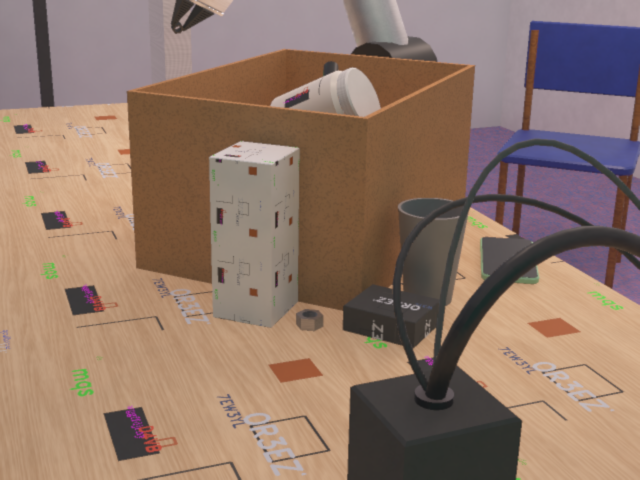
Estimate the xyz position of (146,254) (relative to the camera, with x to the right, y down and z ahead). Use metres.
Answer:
(-0.212, 0.018, 1.118)

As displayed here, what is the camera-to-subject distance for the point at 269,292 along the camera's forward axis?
96.3 centimetres

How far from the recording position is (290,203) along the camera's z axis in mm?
978

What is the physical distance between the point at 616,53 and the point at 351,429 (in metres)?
2.901

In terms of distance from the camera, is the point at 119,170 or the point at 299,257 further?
the point at 119,170

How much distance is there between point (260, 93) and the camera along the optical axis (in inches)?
52.68

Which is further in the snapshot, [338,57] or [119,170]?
[119,170]

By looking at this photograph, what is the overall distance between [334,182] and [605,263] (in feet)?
8.580

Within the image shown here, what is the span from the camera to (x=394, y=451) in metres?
0.501

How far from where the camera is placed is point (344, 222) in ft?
3.240

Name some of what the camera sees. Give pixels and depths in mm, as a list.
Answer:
- nut [309, 320]: 968 mm

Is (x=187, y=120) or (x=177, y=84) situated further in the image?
(x=177, y=84)

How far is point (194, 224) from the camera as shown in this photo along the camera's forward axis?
42.25 inches

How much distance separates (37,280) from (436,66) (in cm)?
61.8

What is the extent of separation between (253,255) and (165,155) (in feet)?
0.623

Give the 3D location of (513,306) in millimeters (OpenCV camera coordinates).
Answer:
(220, 76, 1042)

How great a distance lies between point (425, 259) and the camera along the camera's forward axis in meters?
1.007

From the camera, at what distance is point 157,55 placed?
3560mm
